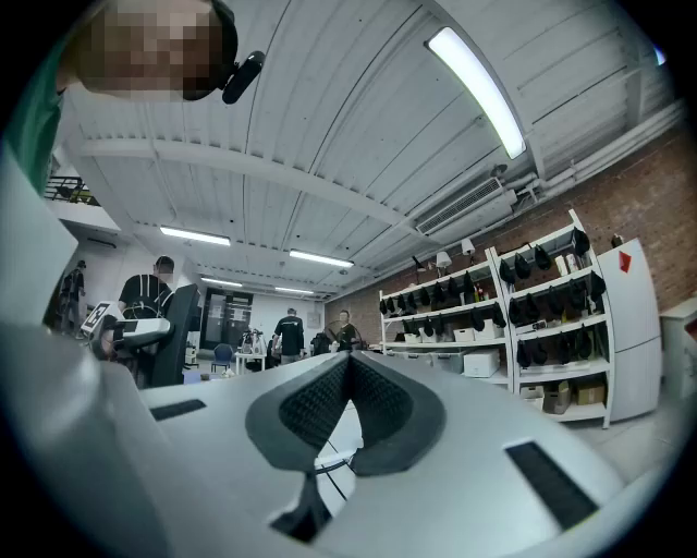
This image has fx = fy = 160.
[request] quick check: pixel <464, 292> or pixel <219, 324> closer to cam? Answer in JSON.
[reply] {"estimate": "pixel <464, 292>"}
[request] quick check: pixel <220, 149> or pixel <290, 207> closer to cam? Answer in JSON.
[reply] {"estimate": "pixel <220, 149>"}
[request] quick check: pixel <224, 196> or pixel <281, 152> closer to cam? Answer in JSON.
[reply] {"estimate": "pixel <281, 152>"}
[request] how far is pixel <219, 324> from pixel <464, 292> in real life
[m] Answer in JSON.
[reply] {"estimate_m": 6.86}
